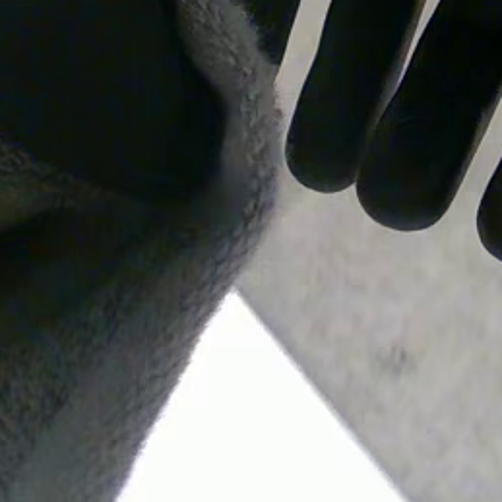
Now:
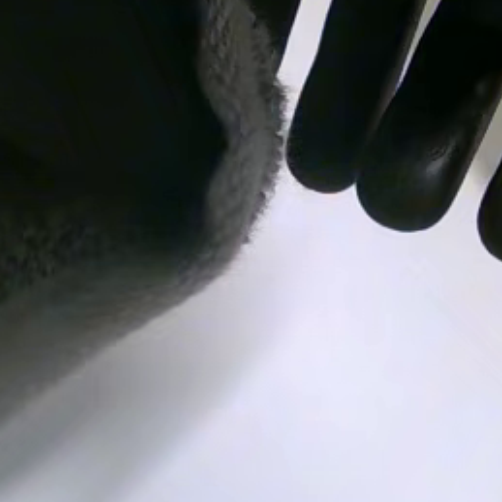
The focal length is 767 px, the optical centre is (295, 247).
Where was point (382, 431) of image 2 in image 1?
out of view
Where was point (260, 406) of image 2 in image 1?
out of view
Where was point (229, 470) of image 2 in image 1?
out of view
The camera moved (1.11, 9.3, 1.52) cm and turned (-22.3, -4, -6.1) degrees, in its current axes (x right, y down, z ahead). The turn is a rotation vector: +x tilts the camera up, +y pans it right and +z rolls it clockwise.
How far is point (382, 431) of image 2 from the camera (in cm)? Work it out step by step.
In image 1: out of view, so can't triangulate
Depth by eye ≈ 36.4 cm
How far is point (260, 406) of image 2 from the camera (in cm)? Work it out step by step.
In image 1: out of view, so can't triangulate
Depth by eye ≈ 30.9 cm
